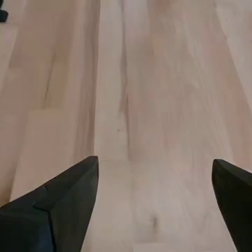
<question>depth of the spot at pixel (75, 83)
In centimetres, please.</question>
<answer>Along the camera's viewing axis, the spot at pixel (75, 83) is 35.1 cm out.</answer>
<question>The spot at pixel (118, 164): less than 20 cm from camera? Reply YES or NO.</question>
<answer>NO.</answer>
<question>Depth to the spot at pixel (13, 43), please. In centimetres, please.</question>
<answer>The spot at pixel (13, 43) is at a depth of 38.8 cm.</answer>
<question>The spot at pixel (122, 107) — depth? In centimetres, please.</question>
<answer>The distance from the camera to the spot at pixel (122, 107) is 33.1 cm.</answer>
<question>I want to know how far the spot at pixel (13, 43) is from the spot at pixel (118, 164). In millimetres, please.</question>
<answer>The straight-line distance between the spot at pixel (13, 43) and the spot at pixel (118, 164) is 279 mm.</answer>
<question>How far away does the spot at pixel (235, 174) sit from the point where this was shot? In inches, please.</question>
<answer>Relative to the camera, the spot at pixel (235, 174) sits at a depth of 3.3 in.</answer>
